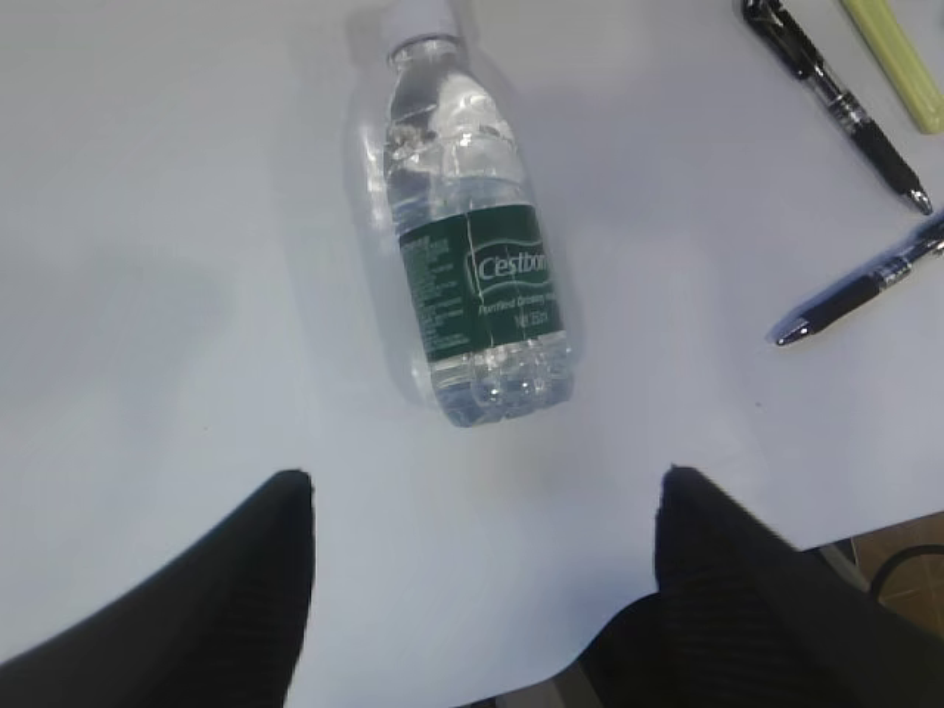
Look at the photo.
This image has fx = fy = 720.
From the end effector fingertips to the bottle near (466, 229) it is 17.4cm.
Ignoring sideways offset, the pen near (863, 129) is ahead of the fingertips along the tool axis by 25.9cm.
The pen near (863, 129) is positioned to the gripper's right.
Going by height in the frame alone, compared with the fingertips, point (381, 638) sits lower.
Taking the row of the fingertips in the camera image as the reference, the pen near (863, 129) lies above it.
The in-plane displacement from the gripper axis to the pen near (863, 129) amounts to 18.2cm right and 3.7cm up.
